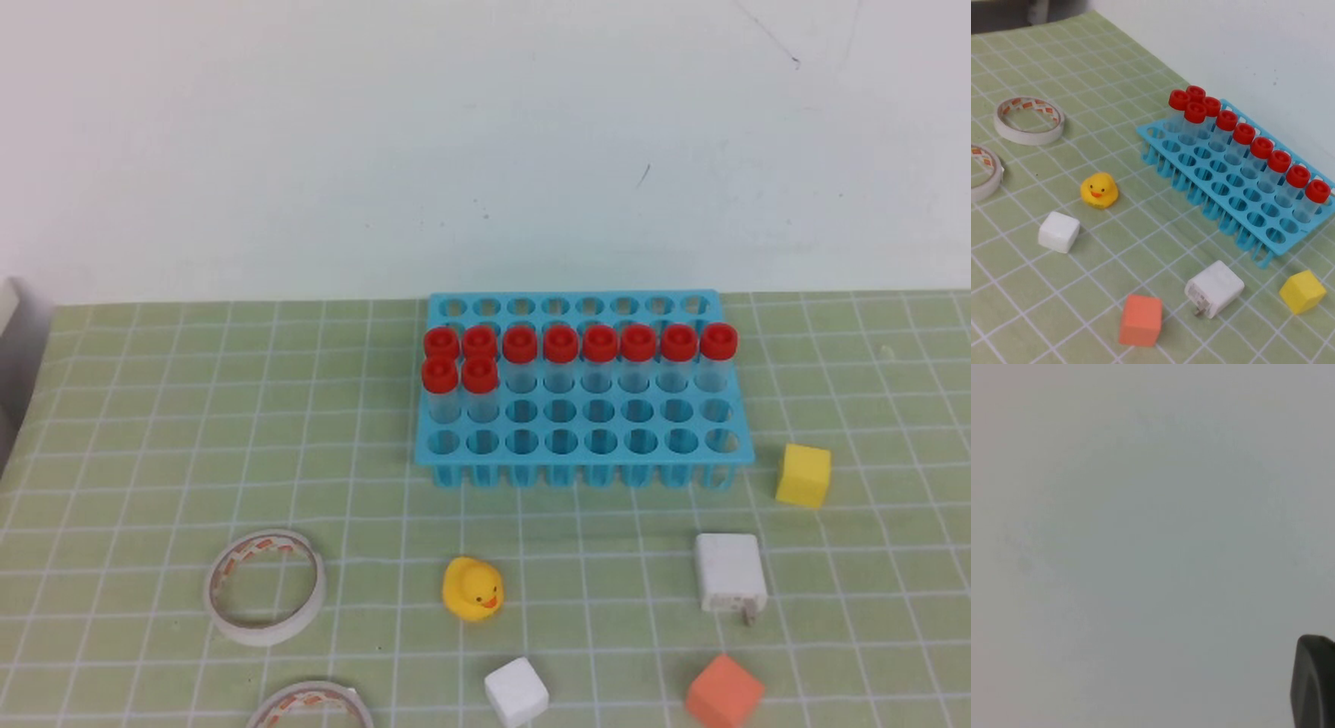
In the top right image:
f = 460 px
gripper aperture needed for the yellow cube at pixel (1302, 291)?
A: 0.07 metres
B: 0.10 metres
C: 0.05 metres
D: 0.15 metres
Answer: C
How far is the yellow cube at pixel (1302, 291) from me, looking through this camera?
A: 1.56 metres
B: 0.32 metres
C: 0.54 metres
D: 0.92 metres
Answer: C
